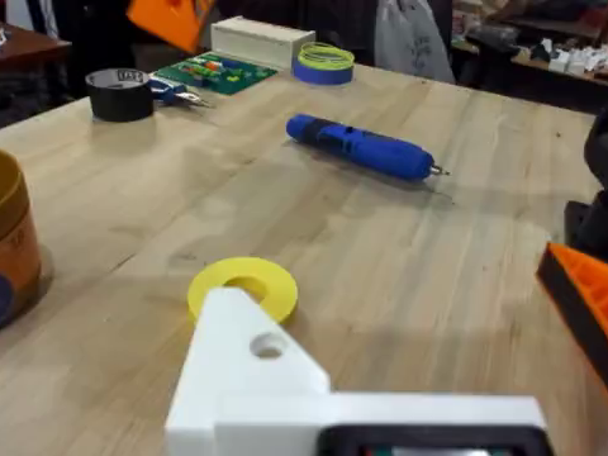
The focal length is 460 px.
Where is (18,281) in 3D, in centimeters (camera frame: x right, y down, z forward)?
(-20.9, 4.0, 34.9)

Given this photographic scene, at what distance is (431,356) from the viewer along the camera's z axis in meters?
0.357

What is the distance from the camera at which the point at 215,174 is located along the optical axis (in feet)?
1.855

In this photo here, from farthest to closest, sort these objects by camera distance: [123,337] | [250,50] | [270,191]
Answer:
[250,50]
[270,191]
[123,337]

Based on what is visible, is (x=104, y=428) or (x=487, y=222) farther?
(x=487, y=222)

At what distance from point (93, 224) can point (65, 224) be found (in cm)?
2.6

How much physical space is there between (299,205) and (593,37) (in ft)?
5.326

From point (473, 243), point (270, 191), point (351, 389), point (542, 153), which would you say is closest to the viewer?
point (351, 389)

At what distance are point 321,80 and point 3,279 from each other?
0.655 meters

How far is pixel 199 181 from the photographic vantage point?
54.6 centimetres

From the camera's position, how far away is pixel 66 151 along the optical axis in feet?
1.915

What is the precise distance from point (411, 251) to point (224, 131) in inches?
13.33

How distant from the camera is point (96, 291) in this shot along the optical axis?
1.285ft

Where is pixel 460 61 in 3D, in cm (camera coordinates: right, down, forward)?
(63.8, -67.8, 185.4)

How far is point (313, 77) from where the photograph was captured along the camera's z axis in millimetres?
857

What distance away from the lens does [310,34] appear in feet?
3.094

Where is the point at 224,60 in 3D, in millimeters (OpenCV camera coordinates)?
(-153, -328, 913)

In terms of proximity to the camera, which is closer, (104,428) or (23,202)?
(104,428)

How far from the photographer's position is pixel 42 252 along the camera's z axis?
42.9cm

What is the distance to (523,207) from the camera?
21.81 inches

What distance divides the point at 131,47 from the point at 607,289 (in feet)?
8.410

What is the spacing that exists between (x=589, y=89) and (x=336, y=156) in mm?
1582

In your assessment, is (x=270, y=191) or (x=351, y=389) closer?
(x=351, y=389)
